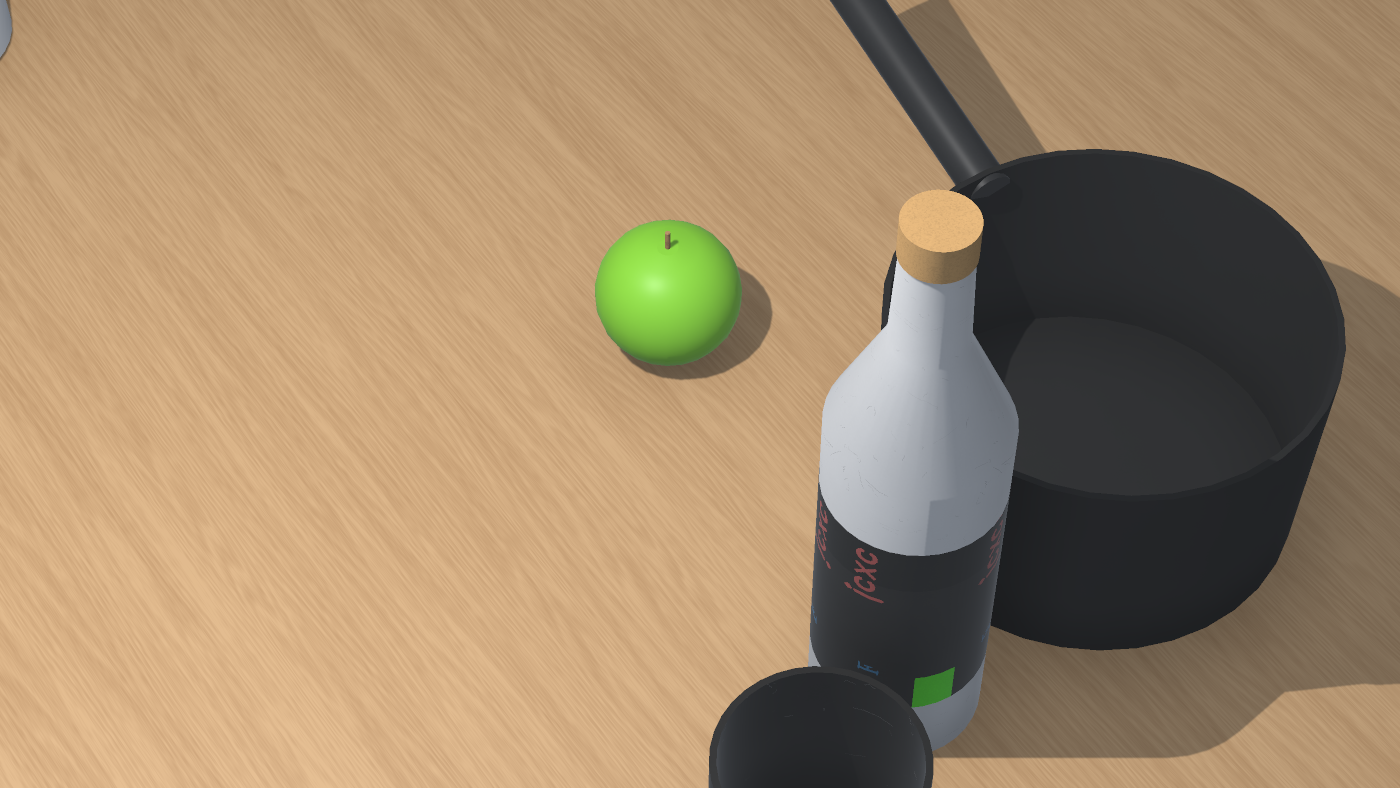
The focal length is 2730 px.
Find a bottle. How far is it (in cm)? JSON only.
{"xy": [916, 482], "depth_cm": 102.8}
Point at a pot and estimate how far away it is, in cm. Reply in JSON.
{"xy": [1131, 370], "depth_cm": 130.6}
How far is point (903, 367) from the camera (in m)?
1.008
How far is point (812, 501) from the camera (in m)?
1.262
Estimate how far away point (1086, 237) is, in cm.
128.4
